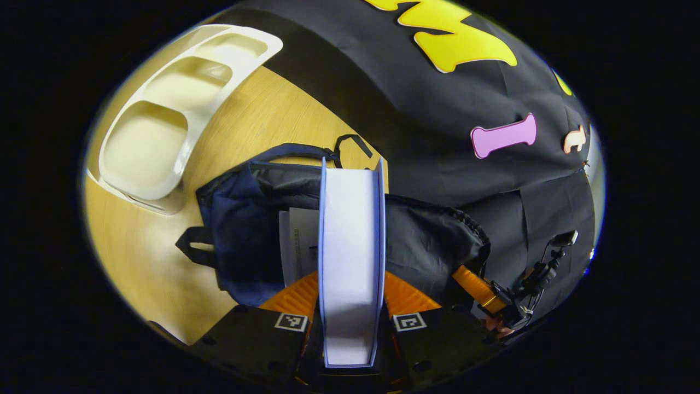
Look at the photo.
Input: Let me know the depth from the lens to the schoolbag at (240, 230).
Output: roughly 19.8 cm
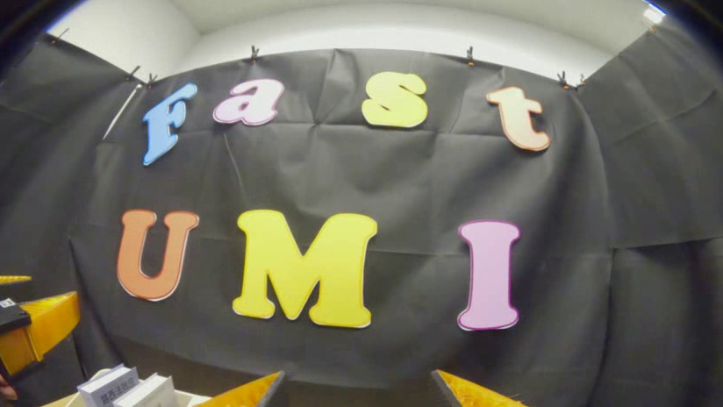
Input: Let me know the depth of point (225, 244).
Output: roughly 70.1 cm
